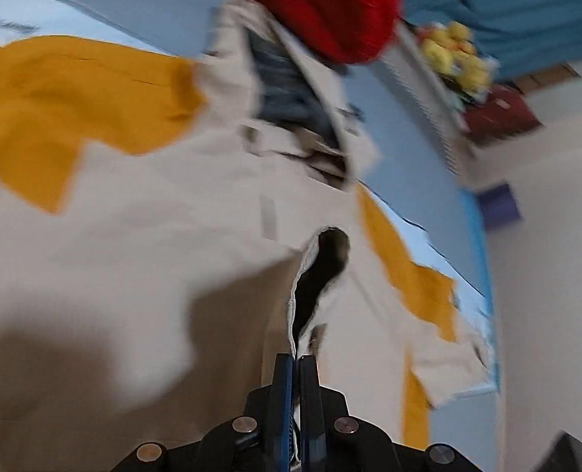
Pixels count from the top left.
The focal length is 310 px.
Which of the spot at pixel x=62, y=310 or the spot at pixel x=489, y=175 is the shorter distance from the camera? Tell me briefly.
The spot at pixel x=62, y=310, I think.
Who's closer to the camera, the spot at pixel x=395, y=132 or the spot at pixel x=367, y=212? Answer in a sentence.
The spot at pixel x=367, y=212 is the nearer one.
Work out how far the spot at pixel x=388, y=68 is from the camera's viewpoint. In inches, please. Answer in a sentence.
I'd estimate 39.4 inches.
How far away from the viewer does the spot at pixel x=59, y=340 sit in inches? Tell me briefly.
About 5.0 inches from the camera.
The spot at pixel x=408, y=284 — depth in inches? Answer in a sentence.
That's 17.9 inches.
